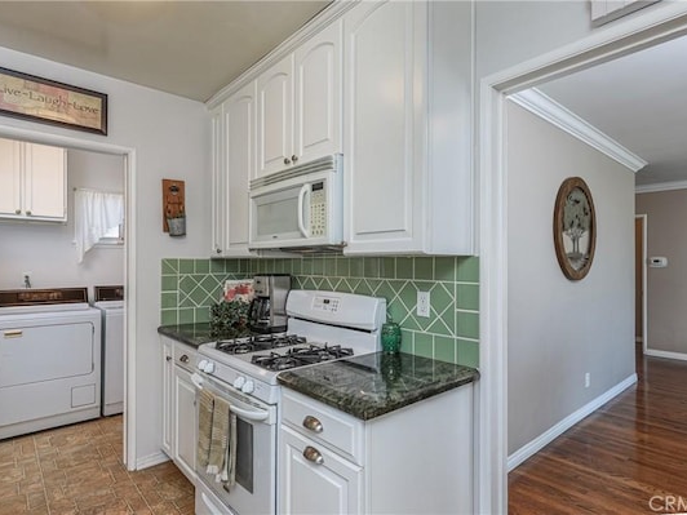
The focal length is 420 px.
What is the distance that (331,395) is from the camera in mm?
1378

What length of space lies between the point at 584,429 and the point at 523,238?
169cm

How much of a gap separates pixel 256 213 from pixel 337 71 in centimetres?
90

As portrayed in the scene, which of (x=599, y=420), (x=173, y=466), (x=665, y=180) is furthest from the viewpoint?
(x=665, y=180)

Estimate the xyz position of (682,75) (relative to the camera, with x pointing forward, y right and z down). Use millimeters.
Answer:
(2471, 1998, -1074)

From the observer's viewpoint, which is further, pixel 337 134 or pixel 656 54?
pixel 656 54

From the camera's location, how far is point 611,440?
302 cm

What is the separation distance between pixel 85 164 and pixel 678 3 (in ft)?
14.4

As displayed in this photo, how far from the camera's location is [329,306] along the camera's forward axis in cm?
221

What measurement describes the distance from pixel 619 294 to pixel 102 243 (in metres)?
5.02

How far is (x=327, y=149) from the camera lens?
6.15 feet

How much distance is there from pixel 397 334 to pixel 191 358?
116cm

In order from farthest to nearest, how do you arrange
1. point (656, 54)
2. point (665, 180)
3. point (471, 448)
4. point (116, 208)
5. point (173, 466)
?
point (665, 180)
point (116, 208)
point (173, 466)
point (656, 54)
point (471, 448)

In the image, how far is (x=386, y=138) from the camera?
162cm

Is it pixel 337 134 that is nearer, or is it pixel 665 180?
pixel 337 134

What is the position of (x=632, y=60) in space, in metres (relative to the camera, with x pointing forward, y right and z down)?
(2.29, 1.58, -1.08)

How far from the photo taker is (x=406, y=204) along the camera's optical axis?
155 centimetres

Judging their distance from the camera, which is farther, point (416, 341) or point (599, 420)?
point (599, 420)

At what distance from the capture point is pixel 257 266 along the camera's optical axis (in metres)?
3.12

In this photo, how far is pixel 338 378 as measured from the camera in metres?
1.54

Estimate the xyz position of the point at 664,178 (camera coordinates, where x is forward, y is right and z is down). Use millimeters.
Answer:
(5294, 4052, -996)

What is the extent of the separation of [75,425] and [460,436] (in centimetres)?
319

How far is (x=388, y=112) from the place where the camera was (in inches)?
63.9
